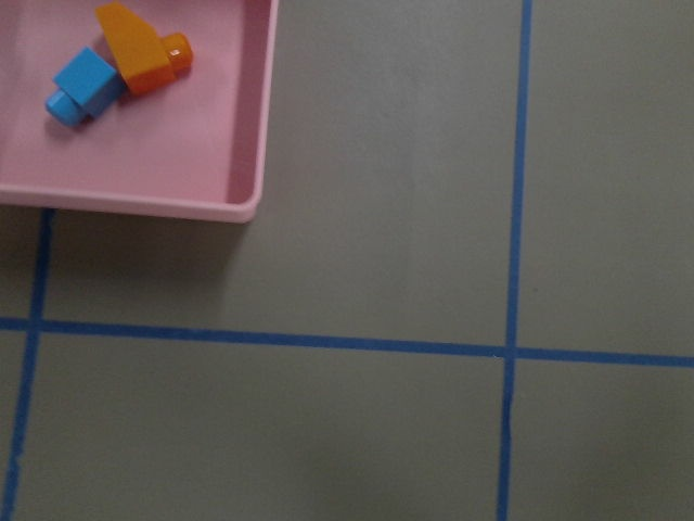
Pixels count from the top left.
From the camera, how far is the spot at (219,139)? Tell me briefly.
423 mm or so.
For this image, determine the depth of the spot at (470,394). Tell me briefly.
431 mm.
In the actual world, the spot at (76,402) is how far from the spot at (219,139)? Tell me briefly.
approx 239 mm
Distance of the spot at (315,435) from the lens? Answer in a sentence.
I'd estimate 411 mm.
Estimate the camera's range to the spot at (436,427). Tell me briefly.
Estimated at 425 mm.
